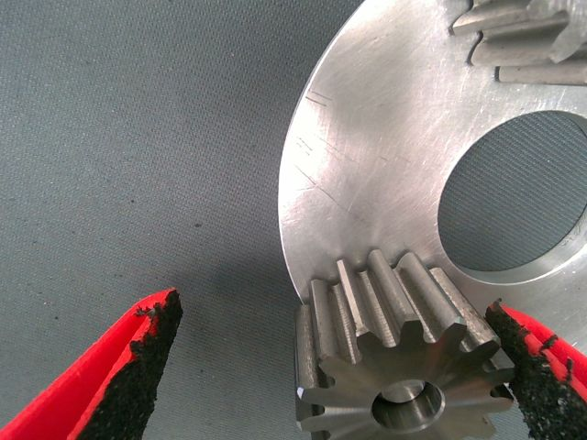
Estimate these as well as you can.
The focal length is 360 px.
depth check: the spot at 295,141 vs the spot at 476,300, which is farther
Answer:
The spot at 476,300
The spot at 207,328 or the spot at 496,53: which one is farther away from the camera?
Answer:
The spot at 207,328
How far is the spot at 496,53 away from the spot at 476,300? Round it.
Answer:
Approximately 7 cm
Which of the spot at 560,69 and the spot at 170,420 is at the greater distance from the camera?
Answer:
The spot at 170,420
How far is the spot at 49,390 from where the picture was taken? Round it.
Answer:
Approximately 6 cm
